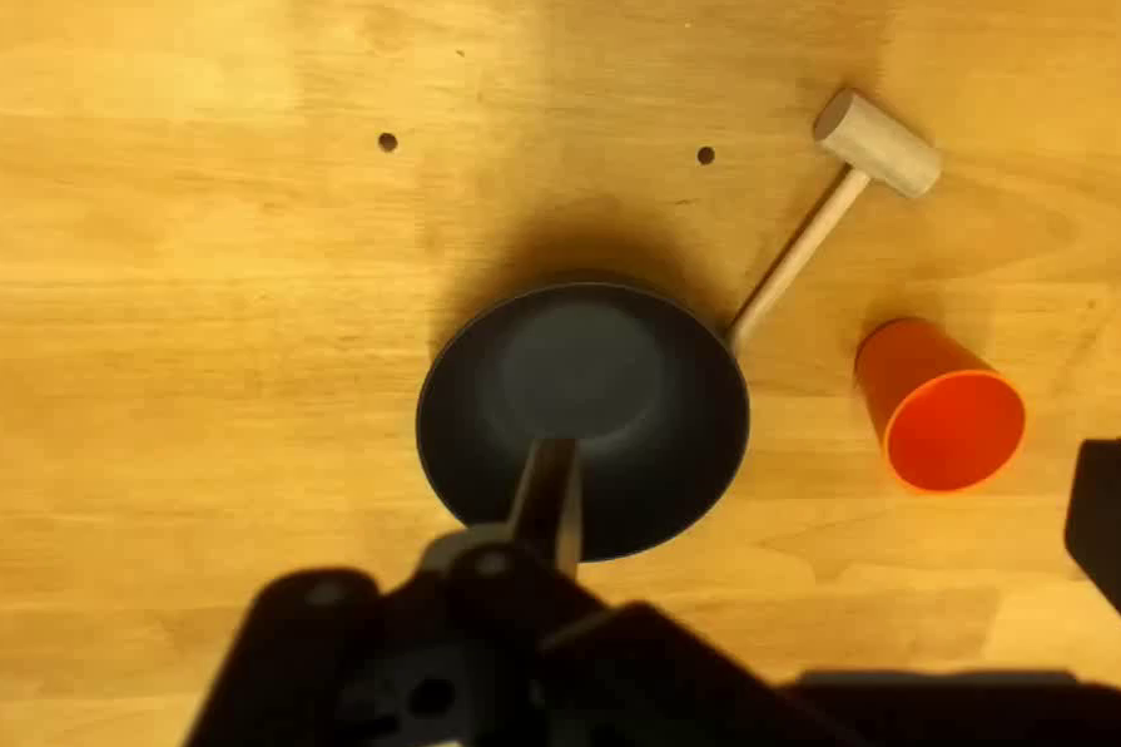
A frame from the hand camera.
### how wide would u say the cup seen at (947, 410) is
10.2 cm

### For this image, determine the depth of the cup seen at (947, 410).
54.8 cm

